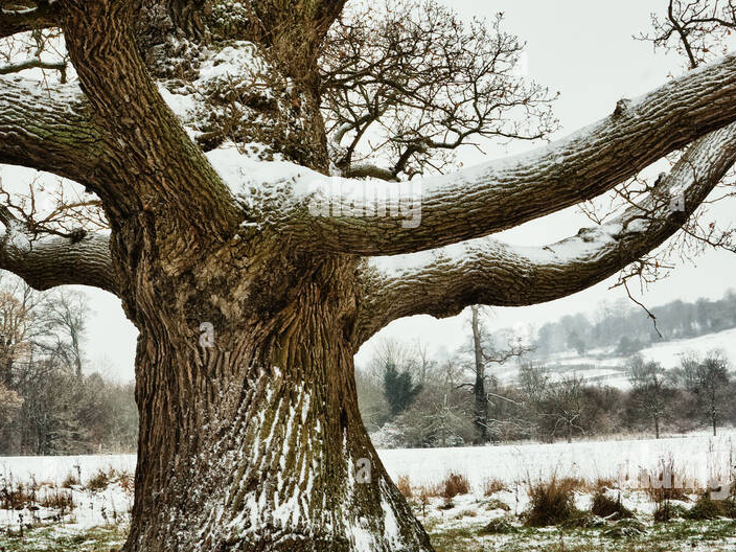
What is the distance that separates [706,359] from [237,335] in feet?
128

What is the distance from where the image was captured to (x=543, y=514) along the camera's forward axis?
8.78m

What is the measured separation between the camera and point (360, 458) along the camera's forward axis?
19.9ft

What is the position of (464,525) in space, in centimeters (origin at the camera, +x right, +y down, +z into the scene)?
(118, 304, 919)

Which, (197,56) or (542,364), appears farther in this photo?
(542,364)

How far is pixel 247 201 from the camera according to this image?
5382mm

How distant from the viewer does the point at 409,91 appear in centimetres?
838

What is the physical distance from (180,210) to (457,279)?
8.63 ft

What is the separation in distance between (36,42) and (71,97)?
3.00 meters

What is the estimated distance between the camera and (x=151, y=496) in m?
5.62

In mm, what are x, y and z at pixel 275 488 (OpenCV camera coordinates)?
(-661, 1513, 5354)

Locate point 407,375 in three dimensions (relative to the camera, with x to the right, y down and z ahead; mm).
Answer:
(1681, 4269, 32111)

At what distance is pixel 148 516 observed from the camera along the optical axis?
219 inches

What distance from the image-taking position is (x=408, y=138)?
873 cm

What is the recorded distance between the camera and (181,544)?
5255mm

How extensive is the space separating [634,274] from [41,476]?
12.7m

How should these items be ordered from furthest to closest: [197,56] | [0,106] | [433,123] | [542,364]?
[542,364]
[433,123]
[197,56]
[0,106]

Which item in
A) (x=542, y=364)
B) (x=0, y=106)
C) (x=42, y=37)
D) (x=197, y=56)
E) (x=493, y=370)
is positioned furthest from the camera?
(x=542, y=364)

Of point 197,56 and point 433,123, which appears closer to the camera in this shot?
point 197,56

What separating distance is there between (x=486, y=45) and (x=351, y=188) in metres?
4.74

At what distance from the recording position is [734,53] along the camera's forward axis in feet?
16.3

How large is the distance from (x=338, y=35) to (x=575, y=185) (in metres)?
4.26
